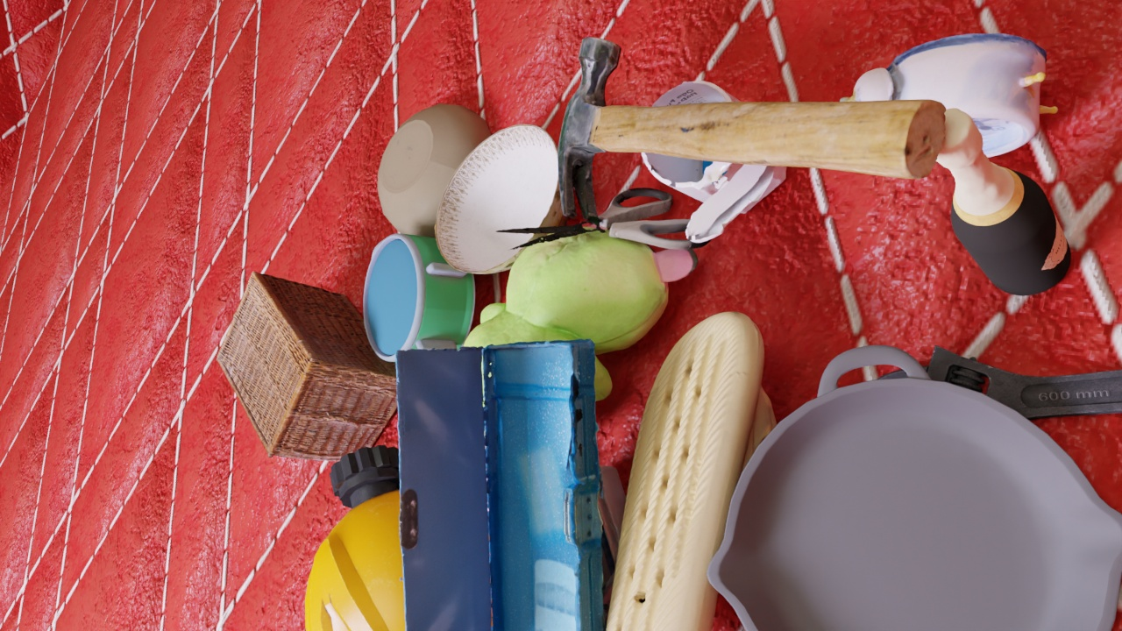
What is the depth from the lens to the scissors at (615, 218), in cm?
61.7
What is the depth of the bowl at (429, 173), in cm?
84.7
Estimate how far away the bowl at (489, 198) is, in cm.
72.4
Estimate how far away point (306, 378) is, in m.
0.773
